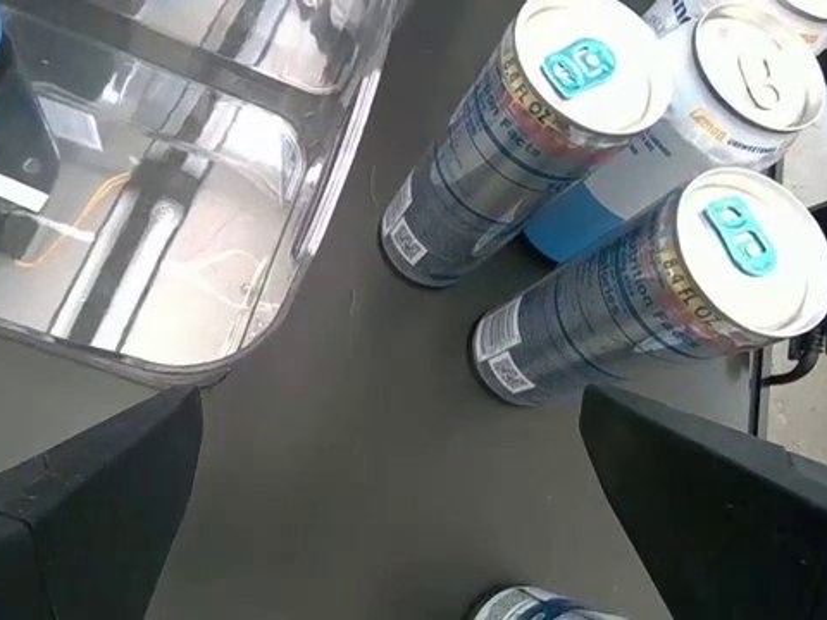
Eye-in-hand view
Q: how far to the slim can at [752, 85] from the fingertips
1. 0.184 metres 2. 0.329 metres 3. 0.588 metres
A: 1. 0.184 metres
